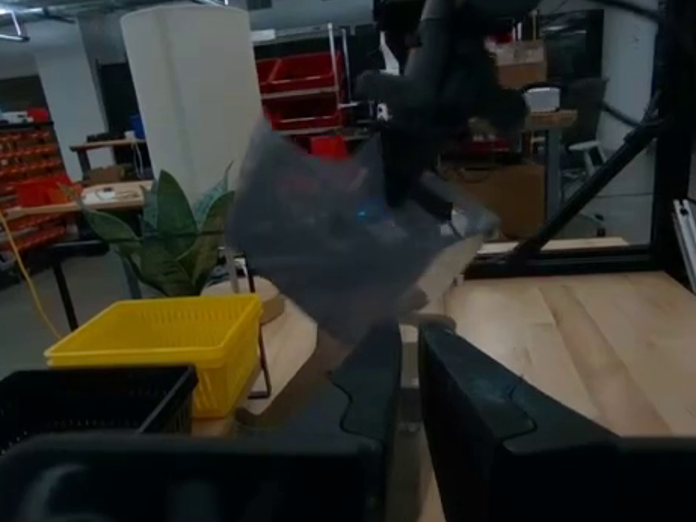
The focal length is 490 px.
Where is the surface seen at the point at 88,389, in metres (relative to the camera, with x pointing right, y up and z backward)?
(-0.204, -0.102, -0.392)

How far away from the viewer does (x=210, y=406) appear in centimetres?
40.1

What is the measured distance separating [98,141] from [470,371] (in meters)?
5.177

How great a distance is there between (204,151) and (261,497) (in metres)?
0.639

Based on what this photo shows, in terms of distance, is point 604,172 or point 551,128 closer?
point 604,172

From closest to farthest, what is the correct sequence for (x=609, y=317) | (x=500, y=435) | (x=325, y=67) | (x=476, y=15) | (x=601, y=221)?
(x=500, y=435) < (x=476, y=15) < (x=609, y=317) < (x=601, y=221) < (x=325, y=67)

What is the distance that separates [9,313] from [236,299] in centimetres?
363.5

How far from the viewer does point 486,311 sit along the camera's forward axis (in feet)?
2.229

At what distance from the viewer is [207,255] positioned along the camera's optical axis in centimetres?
52.3

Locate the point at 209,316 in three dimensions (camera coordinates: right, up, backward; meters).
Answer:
(-0.135, -0.054, -0.484)

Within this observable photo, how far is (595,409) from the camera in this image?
448 millimetres

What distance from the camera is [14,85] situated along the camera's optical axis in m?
4.718

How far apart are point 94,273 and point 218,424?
12.813 ft

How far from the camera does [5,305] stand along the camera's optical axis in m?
3.558

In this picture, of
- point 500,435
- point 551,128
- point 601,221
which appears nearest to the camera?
point 500,435

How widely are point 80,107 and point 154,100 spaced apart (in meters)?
4.962

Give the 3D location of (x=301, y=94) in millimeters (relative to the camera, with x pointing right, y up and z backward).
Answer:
(-403, 1445, -4255)

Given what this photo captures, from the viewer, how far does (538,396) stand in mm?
69

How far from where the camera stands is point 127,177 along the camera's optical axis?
11.738 ft

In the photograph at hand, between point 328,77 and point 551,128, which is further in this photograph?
point 328,77

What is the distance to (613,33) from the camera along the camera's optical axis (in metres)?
3.995

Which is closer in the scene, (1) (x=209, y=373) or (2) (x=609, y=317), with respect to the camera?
(1) (x=209, y=373)

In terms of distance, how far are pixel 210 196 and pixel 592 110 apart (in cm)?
348.8
